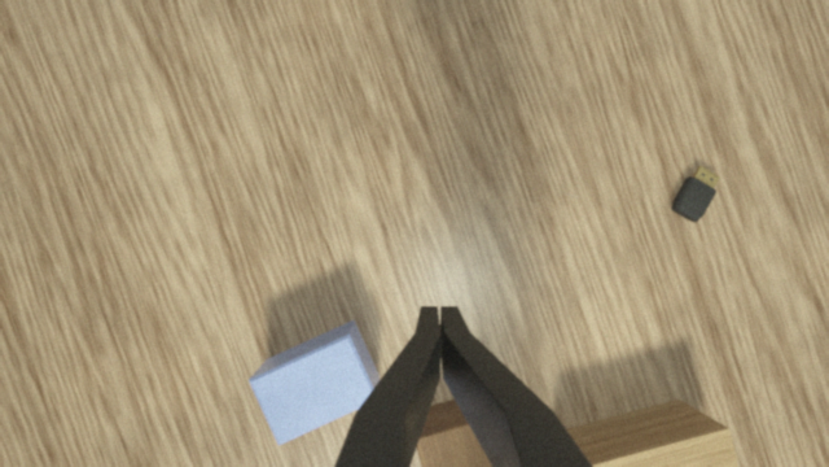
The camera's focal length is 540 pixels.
* **the block at (657, 439) lateral displacement relative to the gripper:** Right 12.9 centimeters
* **the block at (450, 440) from gripper fingertips:** 15.6 centimeters
* **hand-cam up/down offset from the gripper axis to the block at (315, 382):** Down 8.5 centimeters
* **the block at (657, 439) vert. offset from the gripper axis, wrist cam:** Down 12.4 centimeters
* **TCP correction for the spot at (201, 53):** Left 13.1 centimeters and up 7.9 centimeters
* **the block at (315, 382) offset from the fingertips along pointing direction:** 10.5 centimeters
* **the plug at (696, 195) offset left or right of the gripper:** Right 16.8 centimeters
